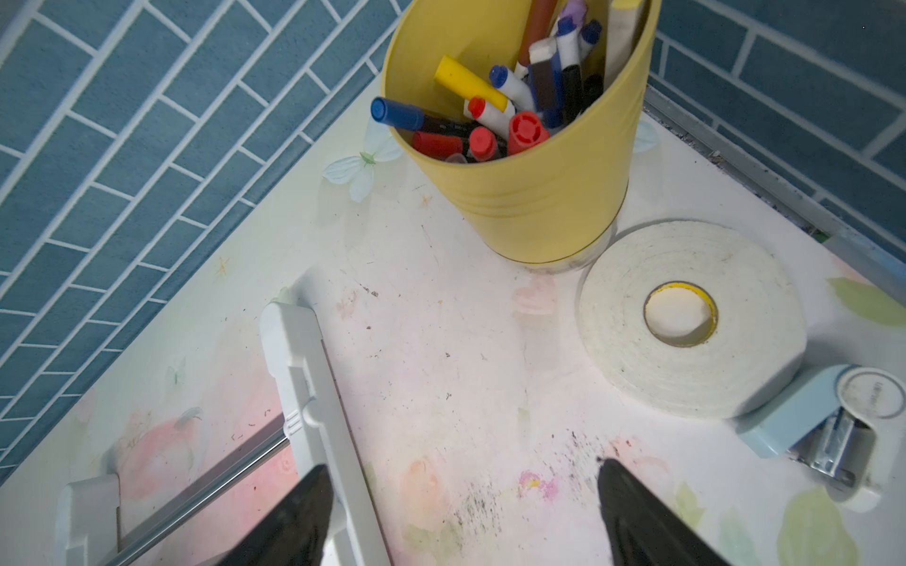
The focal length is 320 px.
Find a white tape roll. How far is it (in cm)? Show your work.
Position in the image: (725, 366)
Endpoints: (647, 404), (740, 235)
Size in pixels = sqrt((740 - 647)^2 + (404 - 235)^2) = 193 px
Actual size ≈ 12.0 cm
Distance = focal length * actual size / size in pixels = 320 * 12.0 / 193 = 19.9 cm
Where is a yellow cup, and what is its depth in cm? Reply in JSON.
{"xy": [539, 201], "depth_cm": 14.3}
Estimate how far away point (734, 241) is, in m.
0.21
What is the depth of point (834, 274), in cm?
19.1
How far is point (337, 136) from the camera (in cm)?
40.7
